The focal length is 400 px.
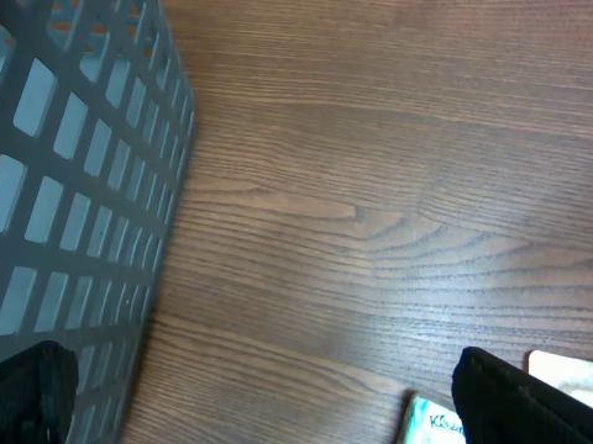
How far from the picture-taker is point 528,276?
0.31 metres

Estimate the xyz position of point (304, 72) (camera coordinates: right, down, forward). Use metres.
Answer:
(0.007, -0.136, 0.365)

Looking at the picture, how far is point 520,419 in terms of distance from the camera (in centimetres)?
7.6

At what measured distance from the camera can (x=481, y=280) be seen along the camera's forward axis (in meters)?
0.31

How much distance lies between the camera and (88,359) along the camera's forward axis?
0.719 ft

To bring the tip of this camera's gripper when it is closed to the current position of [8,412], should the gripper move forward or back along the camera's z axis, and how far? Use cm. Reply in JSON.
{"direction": "back", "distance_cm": 2.4}

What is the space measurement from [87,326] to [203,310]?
117 millimetres

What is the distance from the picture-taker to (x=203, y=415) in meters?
0.30

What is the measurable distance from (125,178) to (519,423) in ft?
0.72

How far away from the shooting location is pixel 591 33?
35.2 cm

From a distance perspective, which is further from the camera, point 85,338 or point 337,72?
point 337,72

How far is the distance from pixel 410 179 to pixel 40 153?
0.27 meters

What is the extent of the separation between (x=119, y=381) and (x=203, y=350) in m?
0.07

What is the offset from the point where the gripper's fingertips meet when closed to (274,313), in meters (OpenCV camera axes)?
(-0.008, 0.039, 0.224)

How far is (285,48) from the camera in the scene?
1.224 feet

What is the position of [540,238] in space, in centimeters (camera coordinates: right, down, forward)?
(18.2, 1.3, 31.7)

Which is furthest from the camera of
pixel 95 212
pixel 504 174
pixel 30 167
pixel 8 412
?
pixel 504 174

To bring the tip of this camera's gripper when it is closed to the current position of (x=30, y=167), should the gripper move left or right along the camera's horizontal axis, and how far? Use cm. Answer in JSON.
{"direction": "left", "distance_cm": 9.3}

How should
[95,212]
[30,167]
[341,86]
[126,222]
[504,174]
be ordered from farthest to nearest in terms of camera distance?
[341,86] > [504,174] > [126,222] > [95,212] > [30,167]

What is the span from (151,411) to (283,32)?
35.2 centimetres

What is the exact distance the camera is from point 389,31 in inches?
14.49

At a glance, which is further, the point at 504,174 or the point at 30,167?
the point at 504,174

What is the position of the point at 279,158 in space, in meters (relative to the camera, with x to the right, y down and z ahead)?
(-0.015, -0.055, 0.348)

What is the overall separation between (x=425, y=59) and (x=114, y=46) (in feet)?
0.88

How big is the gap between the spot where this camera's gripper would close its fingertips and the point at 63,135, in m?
0.14

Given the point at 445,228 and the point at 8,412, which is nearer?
the point at 8,412

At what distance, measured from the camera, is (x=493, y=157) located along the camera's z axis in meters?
0.33
